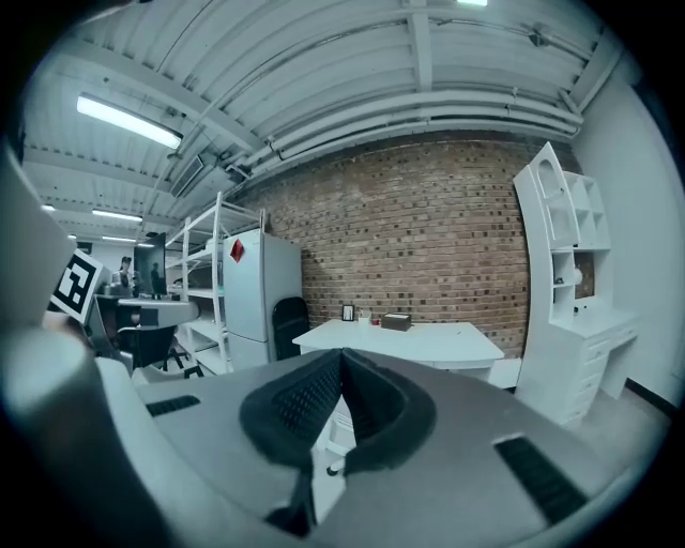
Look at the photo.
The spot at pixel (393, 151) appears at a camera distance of 129.6cm.
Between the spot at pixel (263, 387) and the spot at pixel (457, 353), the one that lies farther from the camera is the spot at pixel (457, 353).
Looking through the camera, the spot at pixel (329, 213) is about 154.2cm away.
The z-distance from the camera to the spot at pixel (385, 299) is 133.1cm.
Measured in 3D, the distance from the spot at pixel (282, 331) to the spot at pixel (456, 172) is 197.6cm.
